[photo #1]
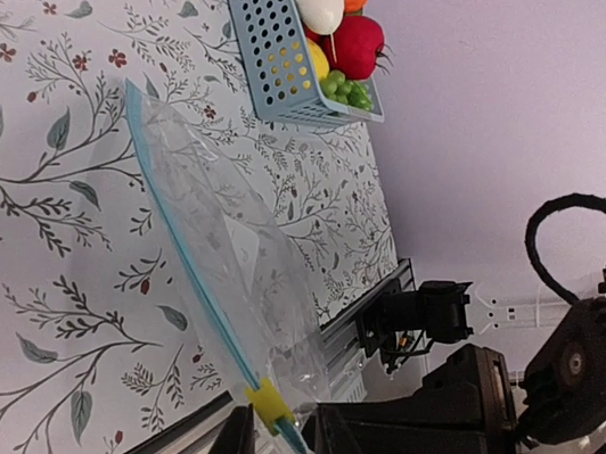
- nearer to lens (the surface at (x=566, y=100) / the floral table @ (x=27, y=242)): The floral table @ (x=27, y=242).
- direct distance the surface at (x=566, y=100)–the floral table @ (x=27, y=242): 80 cm.
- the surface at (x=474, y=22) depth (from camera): 64 cm.
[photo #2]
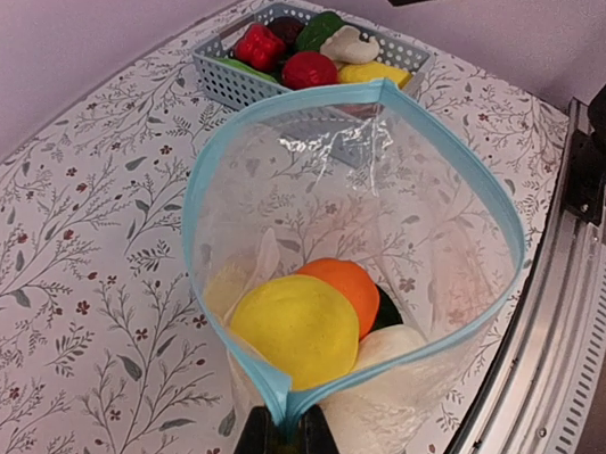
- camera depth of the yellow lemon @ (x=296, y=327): 19 cm.
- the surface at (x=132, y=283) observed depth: 39 cm.
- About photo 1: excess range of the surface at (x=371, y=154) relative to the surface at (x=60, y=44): 50 cm.
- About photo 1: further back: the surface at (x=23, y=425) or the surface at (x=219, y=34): The surface at (x=219, y=34).
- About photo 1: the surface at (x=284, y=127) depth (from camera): 45 cm.
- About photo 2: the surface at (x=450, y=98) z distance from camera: 57 cm.
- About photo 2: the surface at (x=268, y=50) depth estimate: 49 cm.
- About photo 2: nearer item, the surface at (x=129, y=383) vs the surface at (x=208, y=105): The surface at (x=129, y=383).
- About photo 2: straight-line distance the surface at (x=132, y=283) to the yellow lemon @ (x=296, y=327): 26 cm.
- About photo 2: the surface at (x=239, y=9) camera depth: 73 cm.
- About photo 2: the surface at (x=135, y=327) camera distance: 36 cm.
